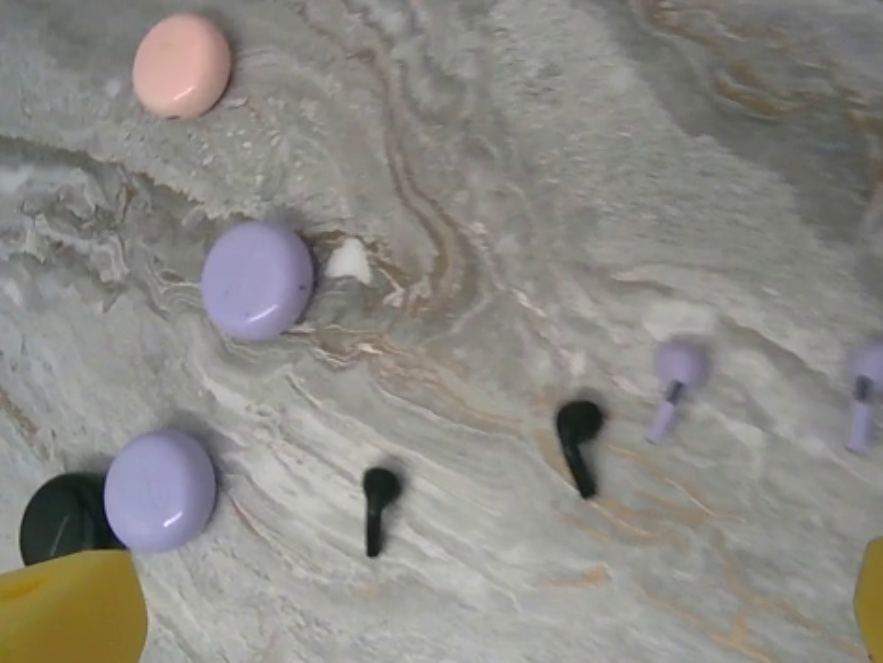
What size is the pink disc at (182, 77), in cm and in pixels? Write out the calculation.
Actual span: about 4.8 cm
Opposite edges: (182, 14), (182, 118)
Span in the image = 118 - 14 = 104 px
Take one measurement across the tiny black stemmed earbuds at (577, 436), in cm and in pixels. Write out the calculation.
Actual span: about 2.6 cm
Opposite edges: (573, 478), (582, 399)
Span in the image = sqrt((582 - 573)^2 + (478 - 399)^2) = 80 px
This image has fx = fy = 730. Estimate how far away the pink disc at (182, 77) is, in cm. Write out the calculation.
Distance = focal length * actual span / span in the image = 730 * 4.8 / 104 = 33.7 cm
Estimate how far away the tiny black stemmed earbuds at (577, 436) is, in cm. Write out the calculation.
Distance = focal length * actual span / span in the image = 730 * 2.6 / 80 = 23.7 cm
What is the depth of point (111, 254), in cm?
35.0
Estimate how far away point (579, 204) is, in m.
0.266
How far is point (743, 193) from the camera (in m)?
0.245
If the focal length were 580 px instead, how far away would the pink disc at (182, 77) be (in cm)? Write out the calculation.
Distance = focal length * actual span / span in the image = 580 * 4.8 / 104 = 26.8 cm
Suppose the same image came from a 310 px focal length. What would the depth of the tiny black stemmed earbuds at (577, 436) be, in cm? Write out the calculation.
Distance = focal length * actual span / span in the image = 310 * 2.6 / 80 = 10.1 cm
